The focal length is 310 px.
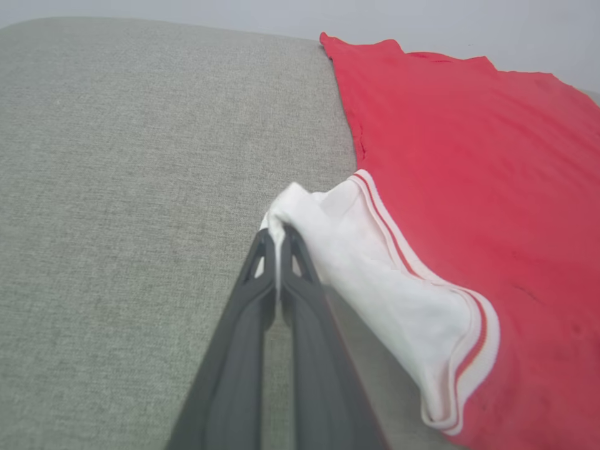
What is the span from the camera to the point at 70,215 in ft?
0.55

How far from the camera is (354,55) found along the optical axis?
348 millimetres

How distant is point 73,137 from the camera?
0.665 ft

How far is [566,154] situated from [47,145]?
418mm

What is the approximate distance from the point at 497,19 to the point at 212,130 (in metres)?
0.65

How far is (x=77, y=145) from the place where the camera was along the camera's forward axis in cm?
19.8

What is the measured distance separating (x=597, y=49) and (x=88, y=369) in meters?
0.96

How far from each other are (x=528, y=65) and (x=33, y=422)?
0.89m

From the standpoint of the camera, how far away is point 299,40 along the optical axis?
37.7 centimetres

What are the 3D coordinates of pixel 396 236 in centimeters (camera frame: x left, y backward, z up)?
(-5.5, -18.1, -0.7)

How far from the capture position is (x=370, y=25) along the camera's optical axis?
570 millimetres

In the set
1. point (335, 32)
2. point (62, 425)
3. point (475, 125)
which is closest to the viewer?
point (62, 425)

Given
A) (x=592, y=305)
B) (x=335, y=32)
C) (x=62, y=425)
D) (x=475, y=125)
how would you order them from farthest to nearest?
(x=335, y=32) → (x=475, y=125) → (x=592, y=305) → (x=62, y=425)

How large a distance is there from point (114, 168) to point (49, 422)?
0.14m

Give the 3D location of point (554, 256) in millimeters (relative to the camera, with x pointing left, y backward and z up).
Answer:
(-163, -199, -20)

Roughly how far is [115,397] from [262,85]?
25.6 centimetres

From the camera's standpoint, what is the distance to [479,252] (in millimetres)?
190

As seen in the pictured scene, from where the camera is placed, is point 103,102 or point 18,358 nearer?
point 18,358

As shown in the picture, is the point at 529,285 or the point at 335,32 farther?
the point at 335,32

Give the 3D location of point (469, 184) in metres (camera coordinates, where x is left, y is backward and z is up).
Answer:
(-0.125, -0.230, 0.031)

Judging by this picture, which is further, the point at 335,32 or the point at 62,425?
the point at 335,32

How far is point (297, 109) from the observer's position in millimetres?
258

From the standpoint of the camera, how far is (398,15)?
55.9 centimetres
